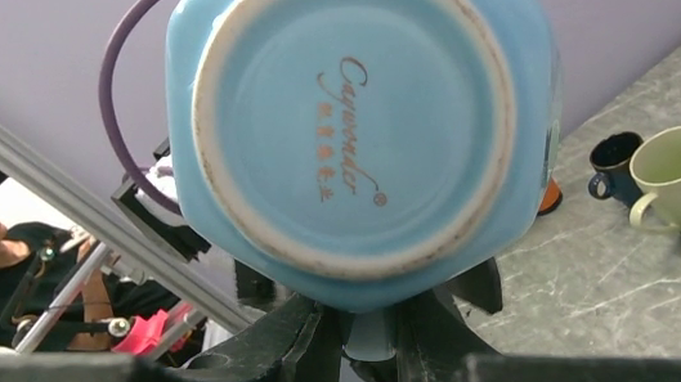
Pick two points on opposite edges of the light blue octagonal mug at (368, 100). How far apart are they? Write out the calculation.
Actual size ≈ 6.1 cm
Edge pixels: (179, 200), (541, 10)
Size in the image = sqrt((541 - 179)^2 + (200 - 10)^2) = 409 px
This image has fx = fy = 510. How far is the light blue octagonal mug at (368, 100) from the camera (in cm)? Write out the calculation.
Distance = focal length * actual size / size in the image = 510 * 6.1 / 409 = 7.6 cm
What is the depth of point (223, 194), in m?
0.074
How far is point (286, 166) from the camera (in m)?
0.074
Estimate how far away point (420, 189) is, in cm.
7.5
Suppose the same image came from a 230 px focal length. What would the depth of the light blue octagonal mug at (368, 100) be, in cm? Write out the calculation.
Distance = focal length * actual size / size in the image = 230 * 6.1 / 409 = 3.4 cm
